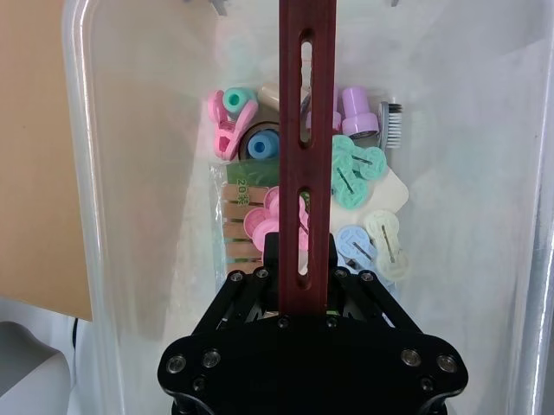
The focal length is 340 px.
Of pixel column 298, row 311 and pixel column 370, row 355, which has the smaller depth? Answer in a sentence.
That would be pixel column 370, row 355.

Please determine how far apart pixel column 235, row 381 and pixel column 298, row 311 are. Tell me briefly.
Looks like 4.3 centimeters.

Quick one: depth of pixel column 87, row 378? Answer in a sentence.
It's roughly 54.1 centimeters from the lens.

distance camera pixel column 36, row 88
Answer in a sentence.
Its depth is about 30.9 centimeters.

Checking: how far is pixel column 61, row 315 from my camera right now? Tell me briefly.
Maybe 50.3 centimeters.

how far away is pixel column 421, row 346 from the camera in this shot
Tell me briefly.
11.3 centimeters.

How far does the camera sit from pixel column 235, row 381? Tell me briefly.
Somewhere near 10.2 centimeters.

how far between pixel column 87, row 378 and pixel column 370, row 355
Answer in a sentence.
It comes to 59.1 centimeters.

